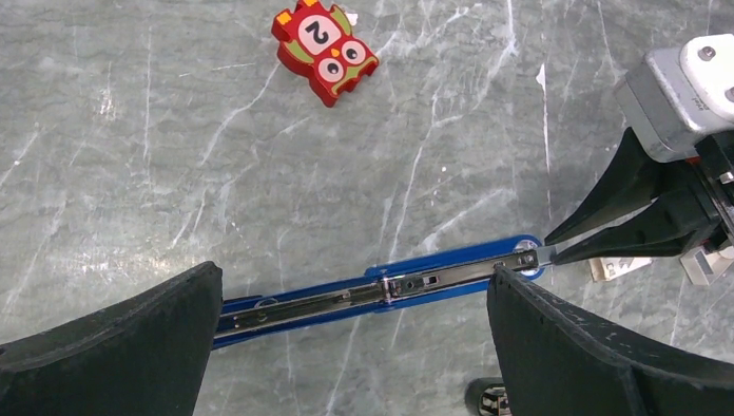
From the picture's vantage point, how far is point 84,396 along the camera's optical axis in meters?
0.08

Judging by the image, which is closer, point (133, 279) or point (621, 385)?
point (621, 385)

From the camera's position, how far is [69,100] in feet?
0.93

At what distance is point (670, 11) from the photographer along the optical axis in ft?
1.57

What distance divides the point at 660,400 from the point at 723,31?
0.61m

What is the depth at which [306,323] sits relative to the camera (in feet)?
0.98

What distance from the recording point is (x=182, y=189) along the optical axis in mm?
295

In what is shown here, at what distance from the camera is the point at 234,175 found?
306 mm

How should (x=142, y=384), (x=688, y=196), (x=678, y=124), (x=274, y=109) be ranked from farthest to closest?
(x=274, y=109)
(x=688, y=196)
(x=678, y=124)
(x=142, y=384)

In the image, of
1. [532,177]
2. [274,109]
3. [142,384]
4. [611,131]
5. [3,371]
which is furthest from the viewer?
[611,131]

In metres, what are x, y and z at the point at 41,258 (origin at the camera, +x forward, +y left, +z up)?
(0.264, 0.189, -0.029)

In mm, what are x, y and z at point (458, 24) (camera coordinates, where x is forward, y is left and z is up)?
(386, -77, 154)

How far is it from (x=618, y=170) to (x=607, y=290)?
6.93 inches

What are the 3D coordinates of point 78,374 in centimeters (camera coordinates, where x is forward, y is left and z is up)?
(7.6, 4.9, -2.8)

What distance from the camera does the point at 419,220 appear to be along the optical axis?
13.56 inches

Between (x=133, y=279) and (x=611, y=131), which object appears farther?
(x=611, y=131)

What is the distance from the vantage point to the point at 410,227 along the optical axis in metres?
0.34

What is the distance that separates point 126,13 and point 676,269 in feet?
1.65

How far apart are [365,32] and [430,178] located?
4.91 inches

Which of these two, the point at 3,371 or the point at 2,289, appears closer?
the point at 3,371

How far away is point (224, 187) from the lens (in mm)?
303

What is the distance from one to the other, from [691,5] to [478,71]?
11.77 inches

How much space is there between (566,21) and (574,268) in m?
0.23
